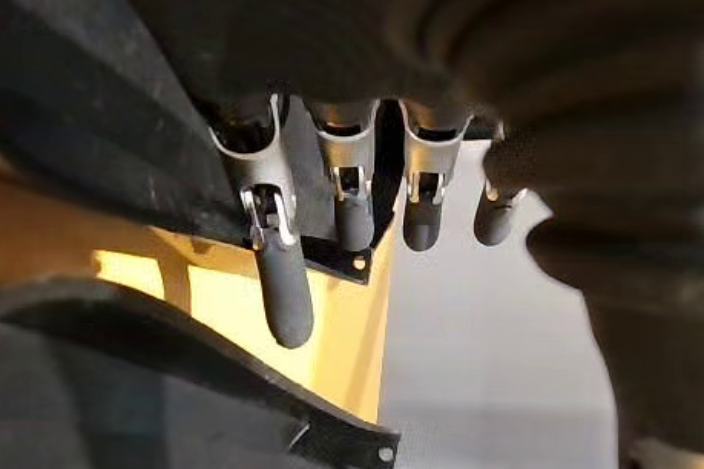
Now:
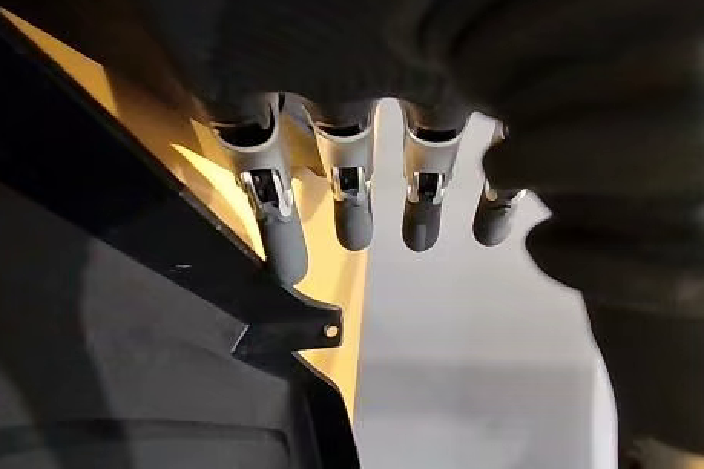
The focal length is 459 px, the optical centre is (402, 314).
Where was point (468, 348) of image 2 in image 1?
[489, 393]
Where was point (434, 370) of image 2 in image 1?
[455, 414]
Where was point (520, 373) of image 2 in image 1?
[542, 419]
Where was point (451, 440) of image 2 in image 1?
out of view
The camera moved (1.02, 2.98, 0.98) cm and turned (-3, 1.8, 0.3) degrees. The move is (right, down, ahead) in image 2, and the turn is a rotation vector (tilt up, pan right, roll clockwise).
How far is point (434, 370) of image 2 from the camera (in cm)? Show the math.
Match in image 1: (455, 414)
Lens distortion: small
Corrected for the turn = (455, 414) rotated by (3, -1.8, -0.3) degrees = (440, 389)
Parallax in y = 389 - 370 = 19 px
Pixels from centre = 389 - 314 = 75 px
Depth = (focal length * move down - pixels from centre * move ahead) / parallax = (459 * 2.98 - 75 * 0.98) / 19 = (1367.82 - 73.5) / 19 = 1294.32 / 19 = 68.1 cm
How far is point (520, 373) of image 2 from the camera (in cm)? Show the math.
Match in image 1: (542, 419)
Lens distortion: small
Corrected for the turn = (542, 419) rotated by (3, -1.8, -0.3) degrees = (525, 392)
Parallax in y = 392 - 373 = 19 px
Pixels from centre = 392 - 314 = 78 px
Depth = (focal length * move down - pixels from centre * move ahead) / parallax = (459 * 2.98 - 78 * 0.98) / 19 = (1367.82 - 76.44) / 19 = 1291.38 / 19 = 68.0 cm
